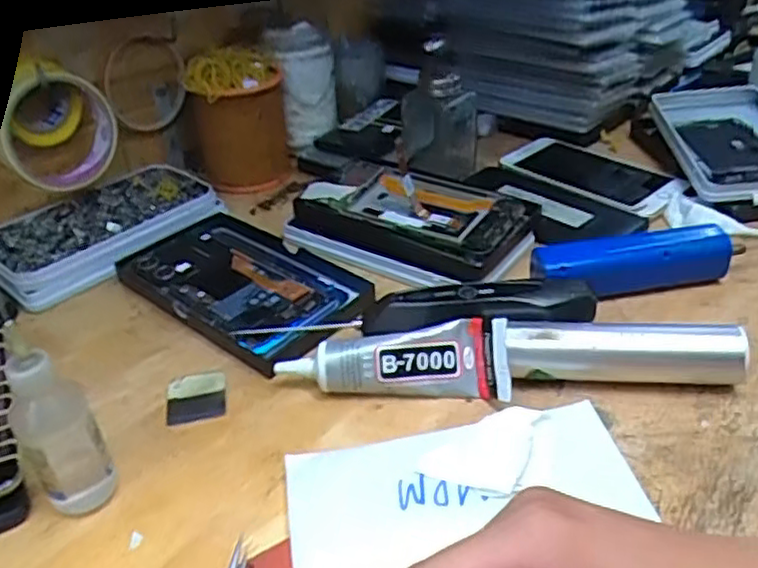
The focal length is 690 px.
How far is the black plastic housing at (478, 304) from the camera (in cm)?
42.9
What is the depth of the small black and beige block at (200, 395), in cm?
41.8
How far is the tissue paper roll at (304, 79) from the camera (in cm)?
67.2
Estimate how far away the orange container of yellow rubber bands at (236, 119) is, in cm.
63.0
